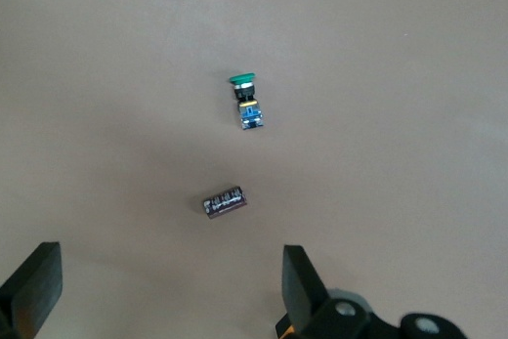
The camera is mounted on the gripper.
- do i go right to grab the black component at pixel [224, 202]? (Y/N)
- Y
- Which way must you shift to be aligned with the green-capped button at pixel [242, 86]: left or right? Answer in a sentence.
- To grasp the green-capped button at pixel [242, 86], the jaws have to slide right.
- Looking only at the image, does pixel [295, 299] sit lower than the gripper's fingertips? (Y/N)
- Y.
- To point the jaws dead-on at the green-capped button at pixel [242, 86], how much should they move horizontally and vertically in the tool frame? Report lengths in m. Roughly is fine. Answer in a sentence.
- It's 0.07 metres right and 0.06 metres up in the gripper's frame.
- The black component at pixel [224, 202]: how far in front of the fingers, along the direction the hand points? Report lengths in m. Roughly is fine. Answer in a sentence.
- In the gripper's forward direction, the gap from the tips to the black component at pixel [224, 202] measures 0.39 metres.
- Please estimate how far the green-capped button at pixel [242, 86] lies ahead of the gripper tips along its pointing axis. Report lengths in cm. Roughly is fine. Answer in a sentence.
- The approach-axis offset between the TCP and the green-capped button at pixel [242, 86] is 39 centimetres.
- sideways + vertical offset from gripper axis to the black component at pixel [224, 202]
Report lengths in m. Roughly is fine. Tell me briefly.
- Move 0.05 metres right and 0.11 metres down.
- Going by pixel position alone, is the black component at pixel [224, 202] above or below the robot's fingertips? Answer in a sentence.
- The black component at pixel [224, 202] appears above the robot's fingertips in the camera image.
